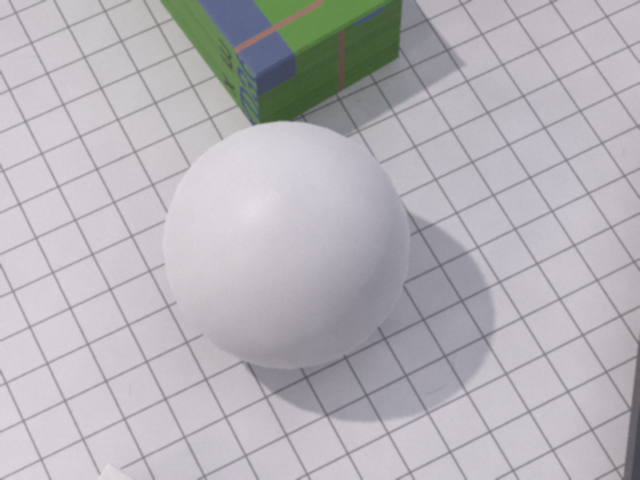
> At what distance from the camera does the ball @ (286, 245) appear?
~38.8 centimetres
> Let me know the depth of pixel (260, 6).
~45.1 centimetres
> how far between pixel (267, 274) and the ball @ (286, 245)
~0.9 centimetres
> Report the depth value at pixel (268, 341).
~40.0 centimetres
